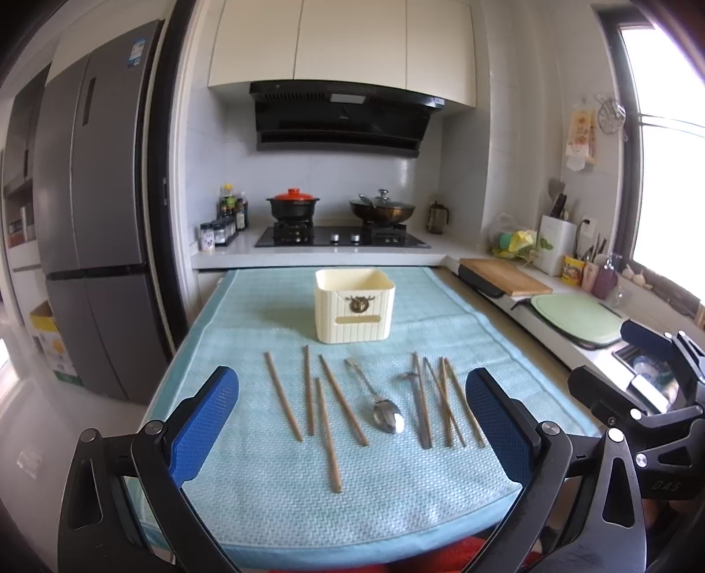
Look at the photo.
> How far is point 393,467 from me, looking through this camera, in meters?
0.305m
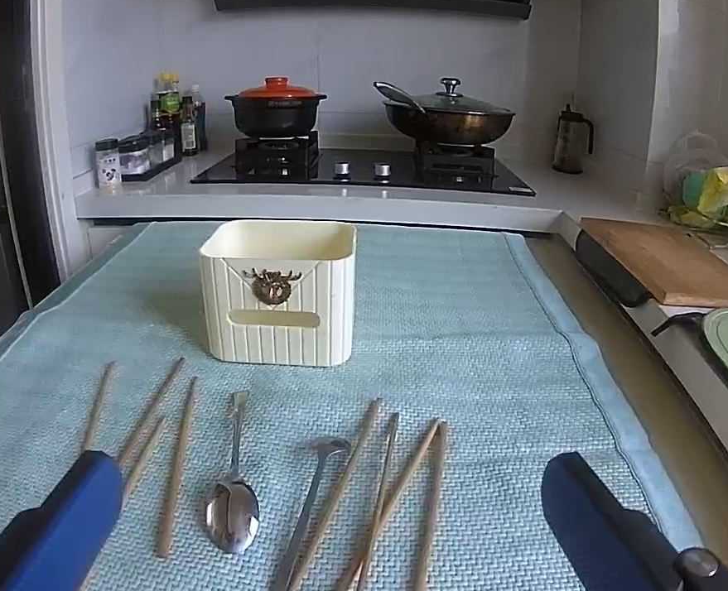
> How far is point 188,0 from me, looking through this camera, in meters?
1.283m
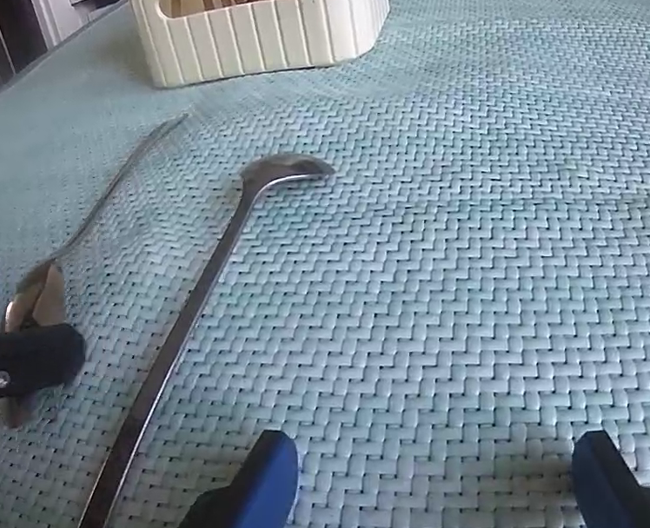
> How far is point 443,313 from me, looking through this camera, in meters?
0.153m
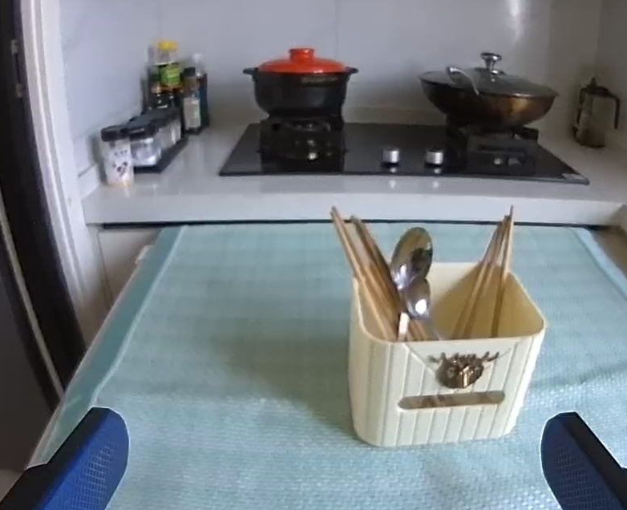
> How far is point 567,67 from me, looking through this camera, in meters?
1.234m
